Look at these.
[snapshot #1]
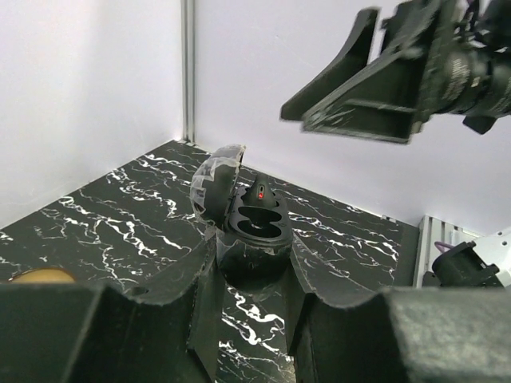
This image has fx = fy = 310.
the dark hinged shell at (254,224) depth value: 112 mm
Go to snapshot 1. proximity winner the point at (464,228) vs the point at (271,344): the point at (271,344)
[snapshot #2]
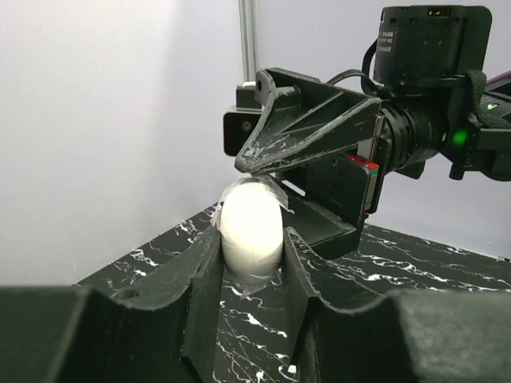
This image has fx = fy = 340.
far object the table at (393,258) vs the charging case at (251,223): the table
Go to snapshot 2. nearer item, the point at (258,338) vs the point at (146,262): the point at (258,338)
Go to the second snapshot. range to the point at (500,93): 266 mm
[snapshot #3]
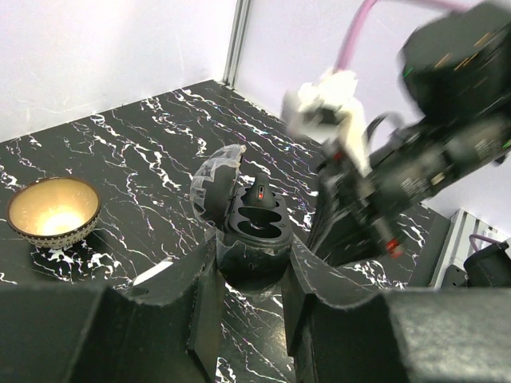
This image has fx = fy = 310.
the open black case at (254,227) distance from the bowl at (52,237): 383 mm
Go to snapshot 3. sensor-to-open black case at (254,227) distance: 103 mm
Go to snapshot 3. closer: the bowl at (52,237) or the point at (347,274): the bowl at (52,237)
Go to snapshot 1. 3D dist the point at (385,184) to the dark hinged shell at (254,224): 768 mm
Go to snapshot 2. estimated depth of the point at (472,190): 697 mm
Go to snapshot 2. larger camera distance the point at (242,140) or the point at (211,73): the point at (211,73)
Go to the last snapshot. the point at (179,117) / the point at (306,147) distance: 314 mm
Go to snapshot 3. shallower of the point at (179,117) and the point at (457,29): the point at (457,29)
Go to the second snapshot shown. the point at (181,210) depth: 841 mm
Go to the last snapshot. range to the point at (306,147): 775 mm
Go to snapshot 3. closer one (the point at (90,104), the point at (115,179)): the point at (115,179)
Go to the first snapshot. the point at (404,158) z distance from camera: 750 mm
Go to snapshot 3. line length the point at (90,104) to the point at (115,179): 218 mm
